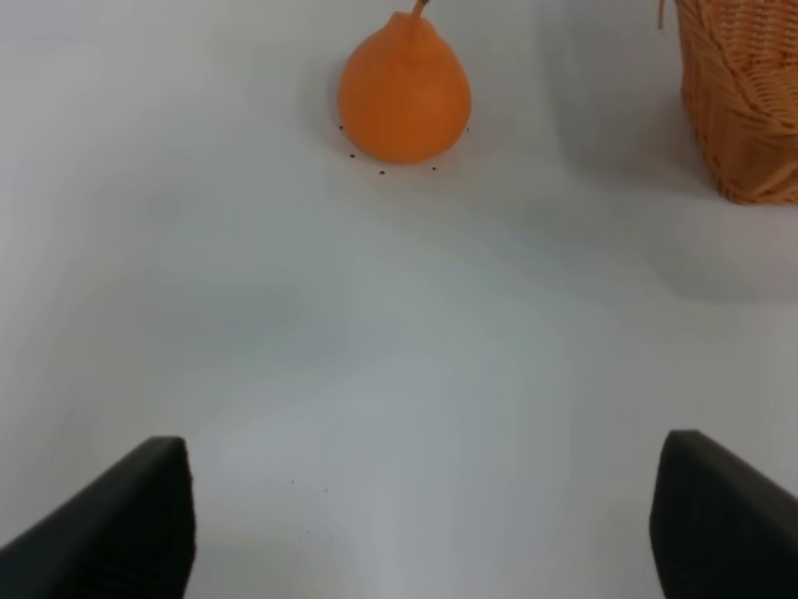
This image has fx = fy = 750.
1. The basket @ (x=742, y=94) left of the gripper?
No
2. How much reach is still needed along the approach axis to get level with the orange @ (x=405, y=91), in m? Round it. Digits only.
0.35
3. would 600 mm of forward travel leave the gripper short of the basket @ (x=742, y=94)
No
